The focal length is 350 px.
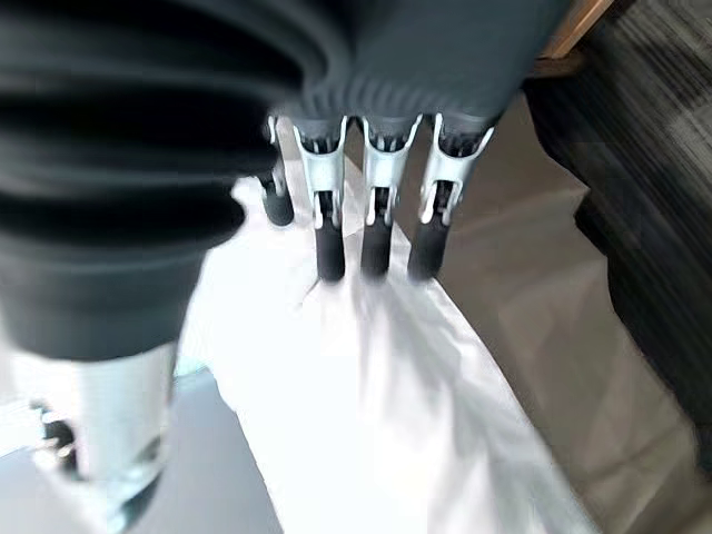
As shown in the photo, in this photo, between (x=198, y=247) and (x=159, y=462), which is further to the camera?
(x=159, y=462)

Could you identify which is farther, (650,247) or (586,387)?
(650,247)

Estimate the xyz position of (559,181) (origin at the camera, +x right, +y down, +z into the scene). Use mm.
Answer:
(284, -132, 453)

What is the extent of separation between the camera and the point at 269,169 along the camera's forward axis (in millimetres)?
70

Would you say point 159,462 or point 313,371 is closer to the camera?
point 159,462

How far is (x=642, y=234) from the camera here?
20.97 inches

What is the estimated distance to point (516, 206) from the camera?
0.436 metres

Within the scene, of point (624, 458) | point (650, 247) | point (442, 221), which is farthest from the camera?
point (650, 247)

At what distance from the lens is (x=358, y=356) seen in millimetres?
309

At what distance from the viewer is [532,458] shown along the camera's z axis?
0.985ft

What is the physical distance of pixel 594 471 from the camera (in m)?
0.365

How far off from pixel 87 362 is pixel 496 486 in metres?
0.324

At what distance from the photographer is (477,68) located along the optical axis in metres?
0.071

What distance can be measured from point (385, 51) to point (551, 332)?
42.0cm

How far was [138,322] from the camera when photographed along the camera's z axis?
6.3 centimetres

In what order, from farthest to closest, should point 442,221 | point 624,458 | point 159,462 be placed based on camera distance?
point 624,458
point 442,221
point 159,462

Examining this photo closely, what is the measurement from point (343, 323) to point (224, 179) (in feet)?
0.842

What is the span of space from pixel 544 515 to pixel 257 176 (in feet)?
1.183

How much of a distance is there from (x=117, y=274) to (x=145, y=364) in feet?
0.077

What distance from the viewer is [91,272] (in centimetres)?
5.4

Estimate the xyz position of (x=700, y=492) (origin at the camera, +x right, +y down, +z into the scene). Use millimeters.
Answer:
(399, 230, 375)

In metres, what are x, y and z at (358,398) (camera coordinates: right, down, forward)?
(0.018, 0.103, 0.315)

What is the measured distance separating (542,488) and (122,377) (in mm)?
349
